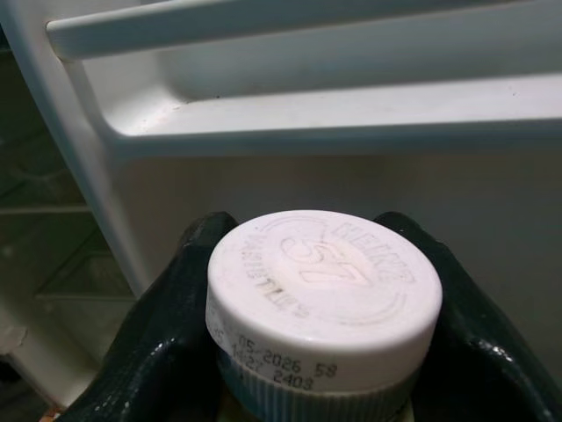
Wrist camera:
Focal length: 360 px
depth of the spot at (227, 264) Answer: 0.060 metres
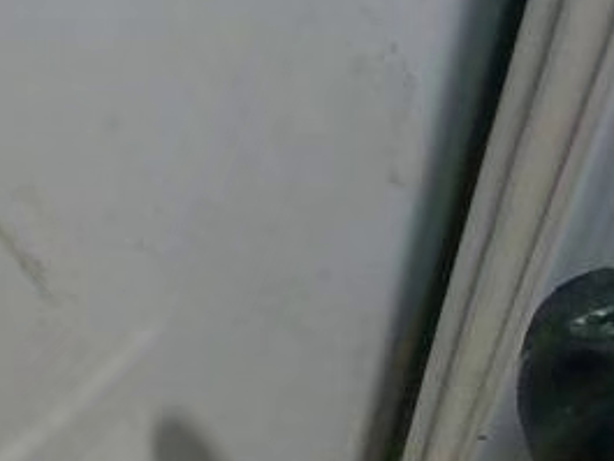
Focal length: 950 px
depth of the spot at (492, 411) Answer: 0.122 metres
